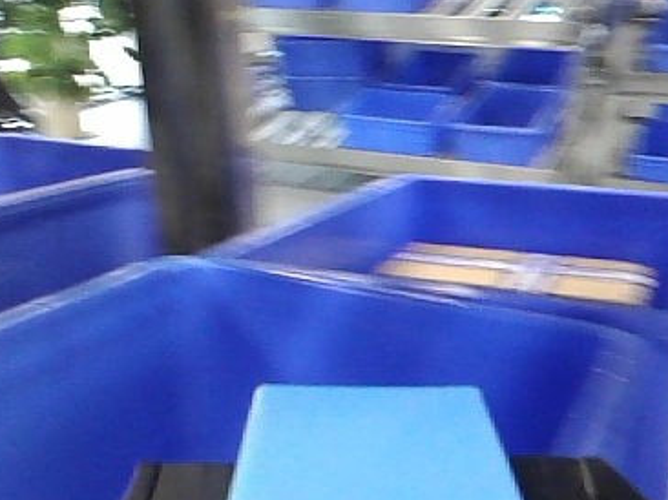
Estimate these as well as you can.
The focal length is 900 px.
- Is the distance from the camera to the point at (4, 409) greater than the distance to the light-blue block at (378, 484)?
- Yes
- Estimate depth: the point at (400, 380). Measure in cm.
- Approx. 56.9 cm
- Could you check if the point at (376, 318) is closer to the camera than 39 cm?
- No
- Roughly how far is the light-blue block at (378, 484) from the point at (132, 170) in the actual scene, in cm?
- Approx. 82.9 cm
